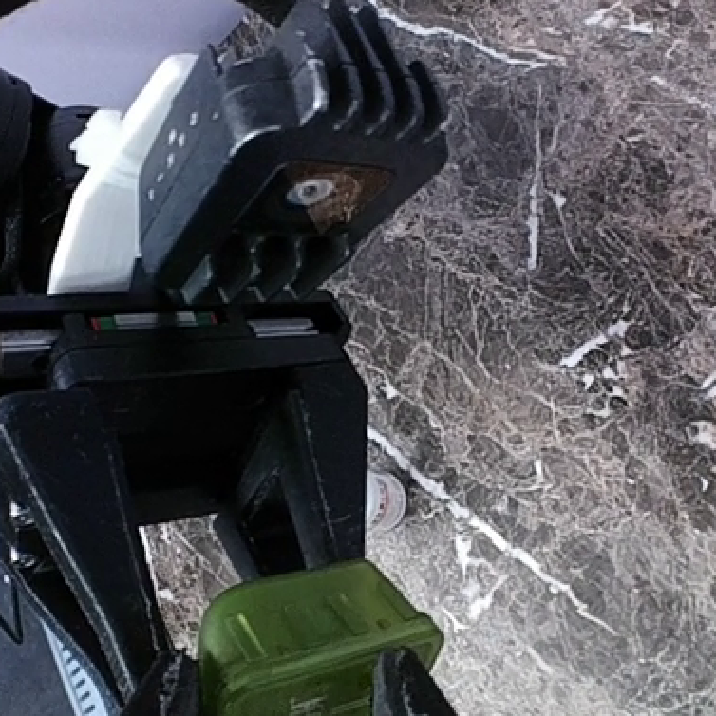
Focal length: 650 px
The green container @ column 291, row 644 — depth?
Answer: 9.1 centimetres
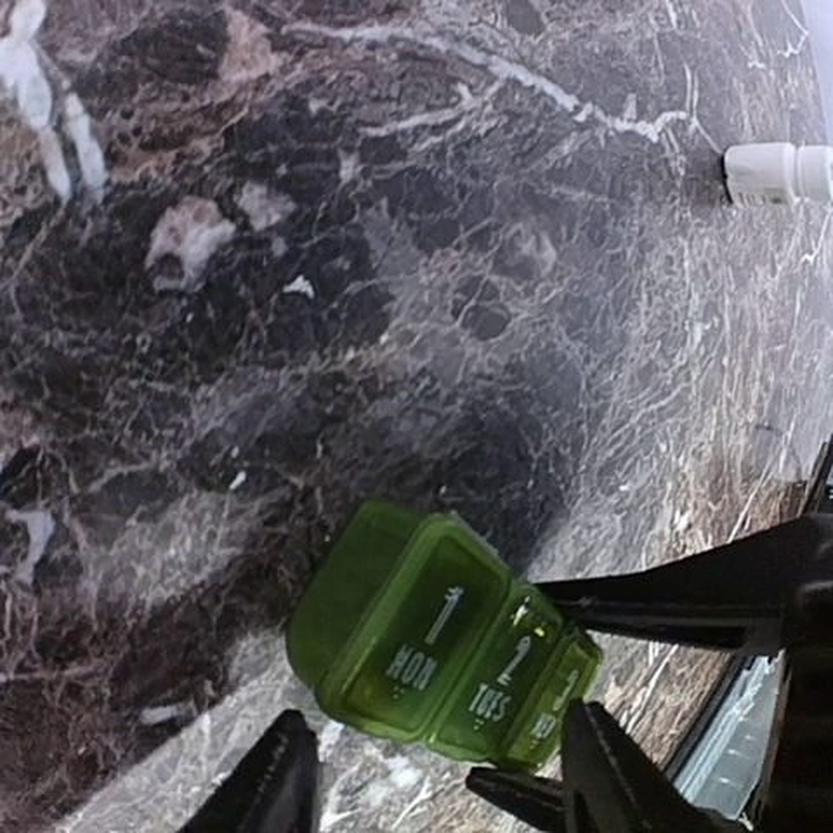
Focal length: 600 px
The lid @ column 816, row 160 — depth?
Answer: 20.2 centimetres
